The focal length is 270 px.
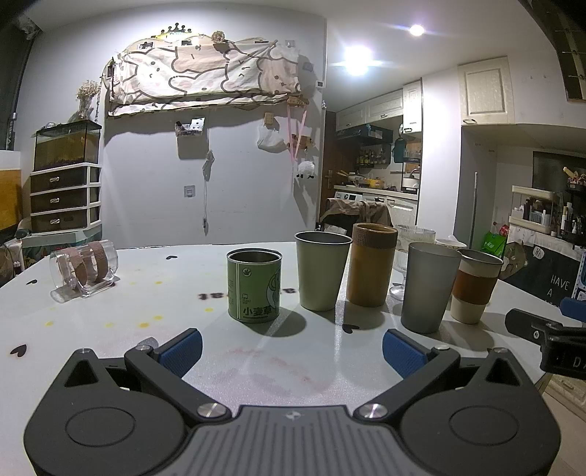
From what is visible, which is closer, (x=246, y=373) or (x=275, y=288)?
(x=246, y=373)

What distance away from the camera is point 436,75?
158.2cm

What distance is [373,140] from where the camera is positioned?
10.045 feet

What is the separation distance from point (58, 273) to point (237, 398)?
0.476m

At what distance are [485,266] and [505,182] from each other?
2129mm

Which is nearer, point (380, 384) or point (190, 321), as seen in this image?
point (380, 384)

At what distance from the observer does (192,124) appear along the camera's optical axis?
112.3 centimetres

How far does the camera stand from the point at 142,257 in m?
0.609

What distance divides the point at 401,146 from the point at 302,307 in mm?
3097

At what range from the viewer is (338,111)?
130.79 inches

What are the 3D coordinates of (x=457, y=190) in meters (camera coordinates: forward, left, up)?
(1.677, -1.202, 0.562)

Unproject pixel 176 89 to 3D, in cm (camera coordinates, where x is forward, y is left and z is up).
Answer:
(102.5, 55.5, 85.9)

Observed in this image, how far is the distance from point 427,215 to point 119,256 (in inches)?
83.97

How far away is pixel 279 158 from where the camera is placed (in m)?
1.330

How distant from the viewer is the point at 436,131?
5.791 ft

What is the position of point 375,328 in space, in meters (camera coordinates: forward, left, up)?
(0.363, -0.116, -0.084)

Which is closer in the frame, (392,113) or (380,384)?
(380,384)

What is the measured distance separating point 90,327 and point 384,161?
3514 mm

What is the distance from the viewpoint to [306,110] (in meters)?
1.278

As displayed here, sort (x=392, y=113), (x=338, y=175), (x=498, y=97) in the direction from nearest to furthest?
(x=498, y=97)
(x=392, y=113)
(x=338, y=175)

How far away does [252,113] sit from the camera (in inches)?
47.75

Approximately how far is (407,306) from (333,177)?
3576 mm

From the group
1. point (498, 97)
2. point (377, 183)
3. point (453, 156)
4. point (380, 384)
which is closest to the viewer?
point (380, 384)
